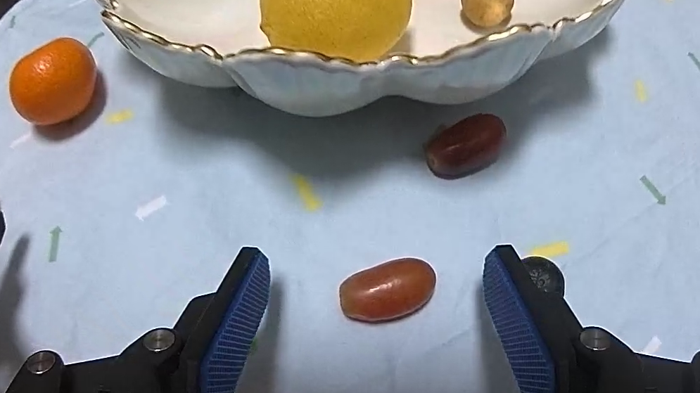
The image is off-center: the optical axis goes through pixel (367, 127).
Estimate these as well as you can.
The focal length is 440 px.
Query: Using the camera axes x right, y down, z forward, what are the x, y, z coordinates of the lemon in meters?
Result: (-0.014, -0.049, 0.147)
